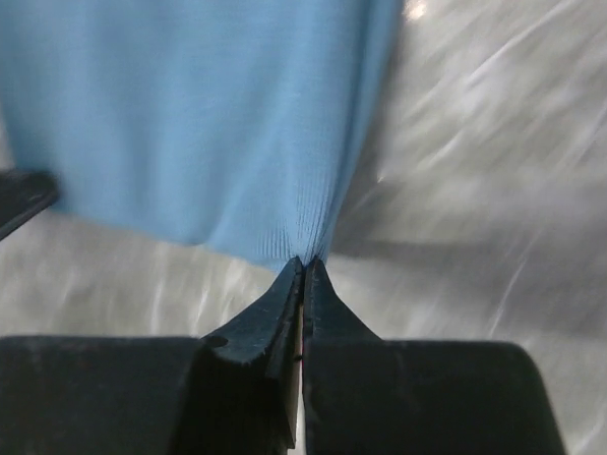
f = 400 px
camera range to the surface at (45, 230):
0.259 meters
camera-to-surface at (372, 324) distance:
0.174 meters
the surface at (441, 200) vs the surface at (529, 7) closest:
the surface at (529, 7)
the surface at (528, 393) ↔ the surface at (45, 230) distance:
0.293 meters
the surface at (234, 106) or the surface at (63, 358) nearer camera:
the surface at (63, 358)
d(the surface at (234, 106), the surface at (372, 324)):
0.108 meters
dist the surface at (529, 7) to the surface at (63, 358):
0.135 meters
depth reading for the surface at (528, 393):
0.031 meters
